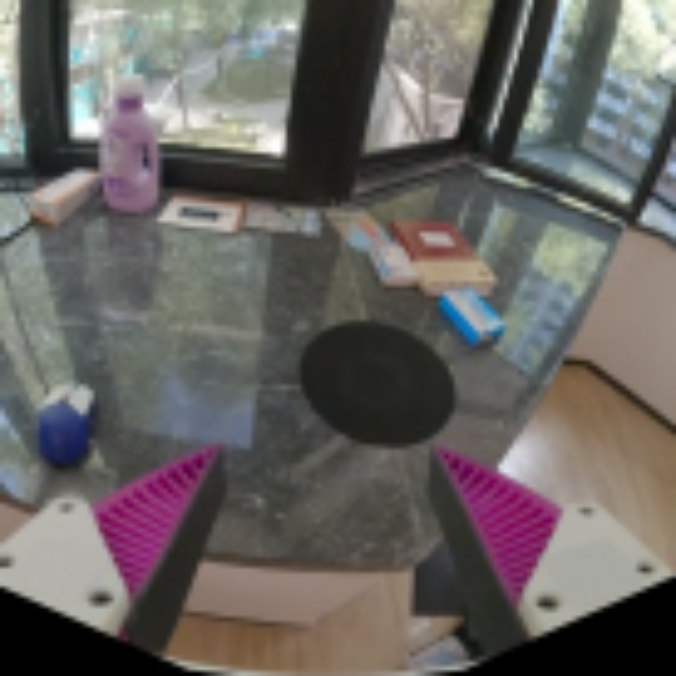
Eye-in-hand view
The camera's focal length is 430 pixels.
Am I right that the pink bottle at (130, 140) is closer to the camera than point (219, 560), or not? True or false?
False.
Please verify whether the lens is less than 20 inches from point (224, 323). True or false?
False.
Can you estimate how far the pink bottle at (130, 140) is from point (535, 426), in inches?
About 71.4 inches.
